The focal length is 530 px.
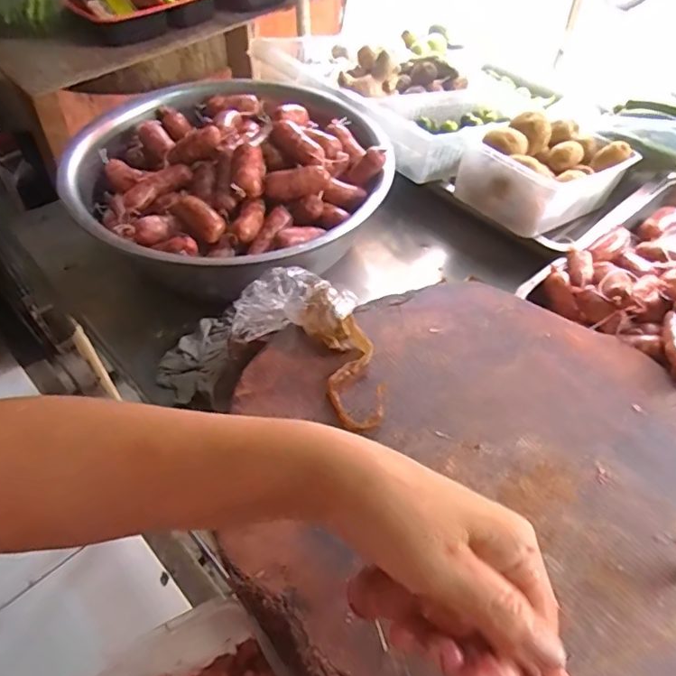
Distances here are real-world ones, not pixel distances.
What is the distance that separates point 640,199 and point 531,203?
0.195 metres

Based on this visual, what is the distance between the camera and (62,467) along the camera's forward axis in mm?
285

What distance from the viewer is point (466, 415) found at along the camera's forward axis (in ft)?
1.420

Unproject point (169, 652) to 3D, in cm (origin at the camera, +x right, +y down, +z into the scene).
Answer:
(-11.9, 22.2, 38.3)

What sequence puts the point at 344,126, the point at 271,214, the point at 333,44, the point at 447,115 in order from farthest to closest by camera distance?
the point at 333,44 → the point at 447,115 → the point at 344,126 → the point at 271,214

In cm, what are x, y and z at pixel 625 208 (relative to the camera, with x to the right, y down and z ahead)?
(38.1, -17.1, 69.8)

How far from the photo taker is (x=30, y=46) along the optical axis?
0.759m

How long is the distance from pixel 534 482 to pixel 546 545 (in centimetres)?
4.7

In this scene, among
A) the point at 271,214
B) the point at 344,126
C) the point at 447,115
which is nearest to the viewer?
the point at 271,214

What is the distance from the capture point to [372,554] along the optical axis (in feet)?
0.763

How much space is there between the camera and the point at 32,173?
1375 millimetres

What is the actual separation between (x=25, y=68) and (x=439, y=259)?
0.611 m

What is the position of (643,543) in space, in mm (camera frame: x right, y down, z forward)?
(214, 144, 370)

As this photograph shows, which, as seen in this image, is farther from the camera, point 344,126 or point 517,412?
point 344,126

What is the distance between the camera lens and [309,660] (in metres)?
0.323

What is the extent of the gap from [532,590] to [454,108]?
757 mm

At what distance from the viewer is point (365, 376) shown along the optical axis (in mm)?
456

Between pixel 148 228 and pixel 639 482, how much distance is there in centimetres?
50.7

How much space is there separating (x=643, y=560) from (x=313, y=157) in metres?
0.472

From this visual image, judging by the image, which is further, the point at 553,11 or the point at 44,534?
the point at 553,11

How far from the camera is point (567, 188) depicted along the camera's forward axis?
0.619 metres

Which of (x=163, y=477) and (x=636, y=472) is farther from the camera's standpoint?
(x=636, y=472)

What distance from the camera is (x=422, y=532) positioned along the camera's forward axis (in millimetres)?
217
